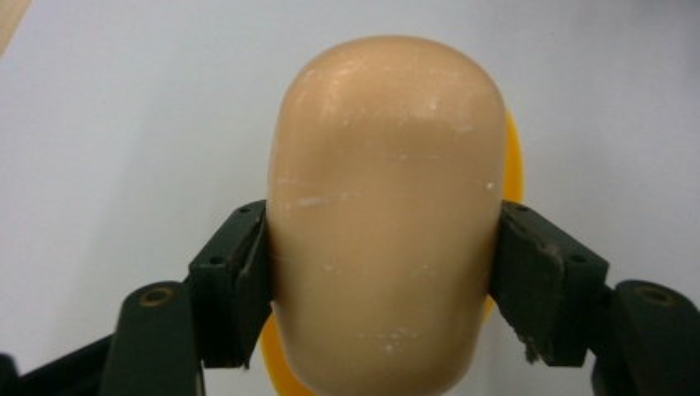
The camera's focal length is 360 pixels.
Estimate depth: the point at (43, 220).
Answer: approx. 8 inches
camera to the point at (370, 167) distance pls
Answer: approx. 3 inches
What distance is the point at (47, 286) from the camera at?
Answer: approx. 7 inches
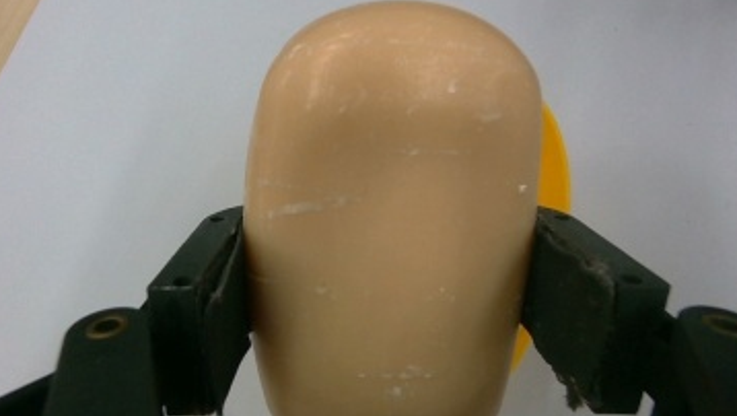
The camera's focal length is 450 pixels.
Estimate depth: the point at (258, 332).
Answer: approx. 4 inches
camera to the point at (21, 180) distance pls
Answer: approx. 9 inches
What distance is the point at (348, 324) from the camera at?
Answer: approx. 3 inches
